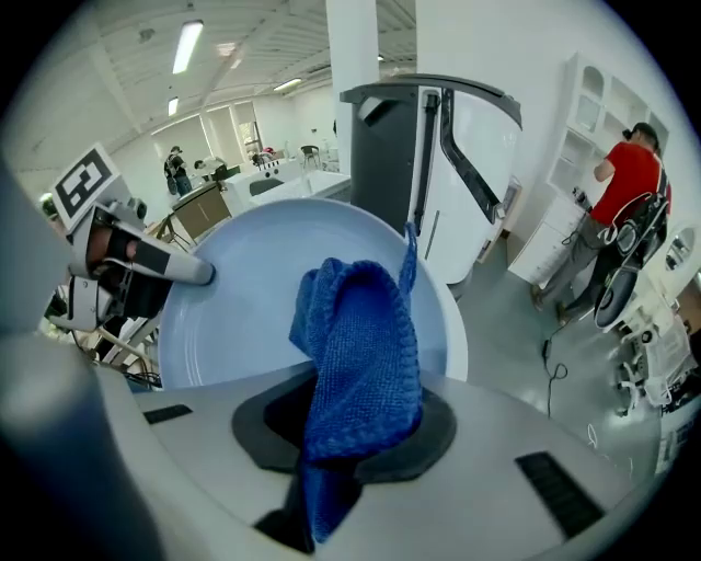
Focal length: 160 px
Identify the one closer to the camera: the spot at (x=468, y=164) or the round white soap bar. No round white soap bar in this image.
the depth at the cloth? ~0.068 m.
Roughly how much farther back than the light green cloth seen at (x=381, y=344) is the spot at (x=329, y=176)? Light green cloth not visible.
